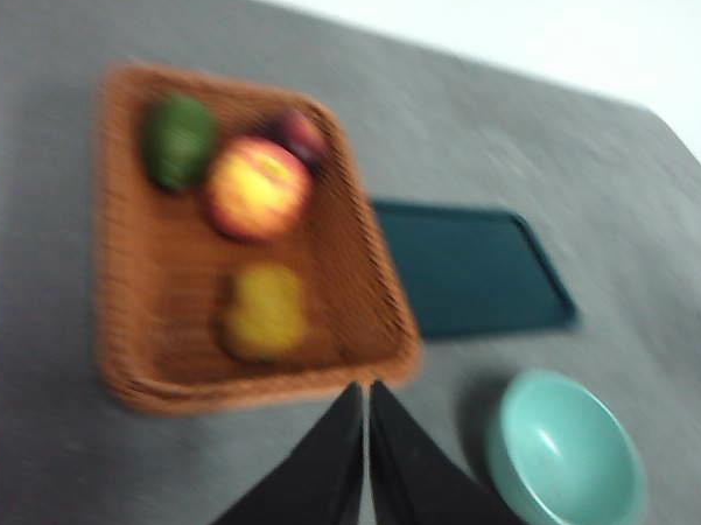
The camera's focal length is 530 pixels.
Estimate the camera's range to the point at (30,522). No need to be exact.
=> roughly 11 inches
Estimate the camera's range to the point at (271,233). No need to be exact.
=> roughly 16 inches
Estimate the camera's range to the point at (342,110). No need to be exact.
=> roughly 24 inches
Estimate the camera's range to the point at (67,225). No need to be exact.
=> roughly 15 inches
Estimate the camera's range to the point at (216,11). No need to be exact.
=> roughly 25 inches
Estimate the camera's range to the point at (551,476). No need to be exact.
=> roughly 16 inches
